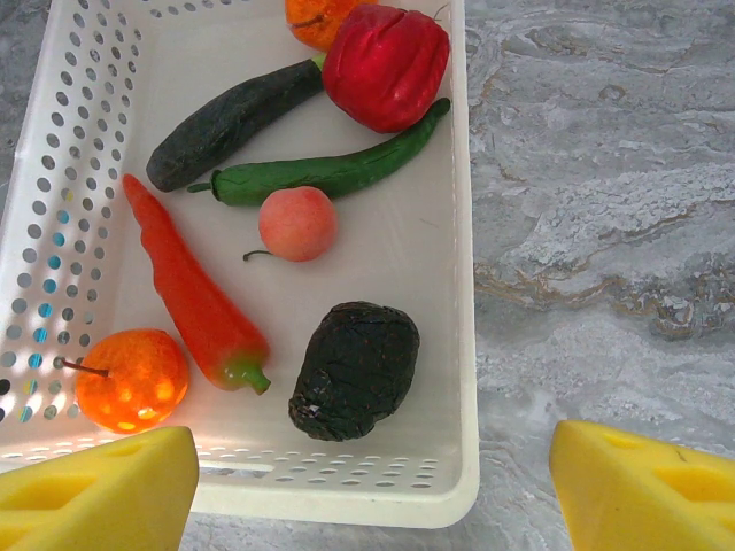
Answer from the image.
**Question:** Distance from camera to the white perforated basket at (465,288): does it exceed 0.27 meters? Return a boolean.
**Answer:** false

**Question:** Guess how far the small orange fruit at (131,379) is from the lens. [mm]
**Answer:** 248 millimeters

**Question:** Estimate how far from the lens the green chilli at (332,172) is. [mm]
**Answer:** 277 millimeters

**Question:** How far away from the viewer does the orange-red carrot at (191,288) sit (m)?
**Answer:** 0.272 meters

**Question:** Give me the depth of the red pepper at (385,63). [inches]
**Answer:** 9.2 inches

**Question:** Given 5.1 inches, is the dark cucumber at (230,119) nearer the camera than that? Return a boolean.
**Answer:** false

